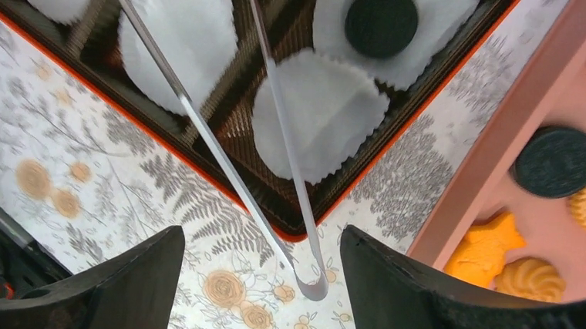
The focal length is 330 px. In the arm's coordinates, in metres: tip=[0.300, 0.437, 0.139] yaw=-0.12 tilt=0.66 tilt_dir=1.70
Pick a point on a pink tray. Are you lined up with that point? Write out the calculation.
Pink tray: at (546, 98)
Where the gripper would land if lowered vertically: (290, 178)
Gap right in the image ≈ 0.152 m
Gap up in the image ≈ 0.058 m
Image right, in the arm's axes = (cos(yaw), sin(yaw)) = (cos(-0.12), sin(-0.12)) = (0.993, -0.120)
Image up, in the arm's axes = (-sin(yaw), cos(yaw)) = (0.120, 0.993)
Move = gap right · image right + gap up · image up = 0.152 · (0.993, -0.120) + 0.058 · (0.120, 0.993) = (0.158, 0.039) m
New position = tip + move = (0.300, 0.437) + (0.158, 0.039) = (0.458, 0.476) m
Distance to move = √(0.158² + 0.039²) = 0.163 m
Lined up (within 0.02 m)? 0.163 ≥ 0.02, so no
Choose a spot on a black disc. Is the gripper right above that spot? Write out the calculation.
Black disc: at (380, 19)
Where the gripper would land if lowered vertically: (290, 178)
Gap right in the image ≈ 0.058 m
Gap up in the image ≈ 0.109 m
Image right, in the arm's axes = (cos(yaw), sin(yaw)) = (cos(-0.12), sin(-0.12)) = (0.993, -0.120)
Image up, in the arm's axes = (-sin(yaw), cos(yaw)) = (0.120, 0.993)
Move = gap right · image right + gap up · image up = 0.058 · (0.993, -0.120) + 0.109 · (0.120, 0.993) = (0.071, 0.101) m
New position = tip + move = (0.300, 0.437) + (0.071, 0.101) = (0.371, 0.538) m
Distance to move = √(0.071² + 0.101²) = 0.123 m
Lined up (within 0.02 m)? 0.123 ≥ 0.02, so no
